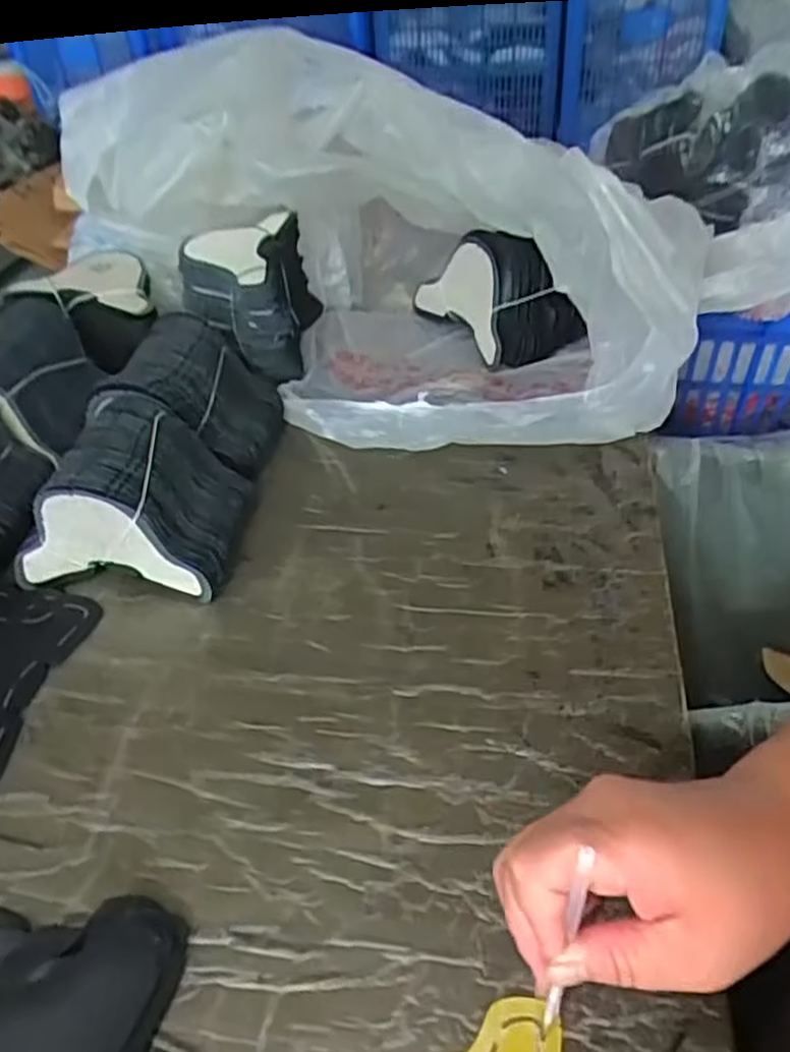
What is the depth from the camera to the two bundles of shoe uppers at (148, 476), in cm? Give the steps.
Edges: (176, 312), (78, 574)
True span across the line of sight ≈ 20.6 cm
Span in the image = sqrt((176 - 78)^2 + (574 - 312)^2) = 280 px
Focal length ≈ 780 px
Distance = focal length * true span / span in the image = 780 * 20.6 / 280 = 57.4 cm
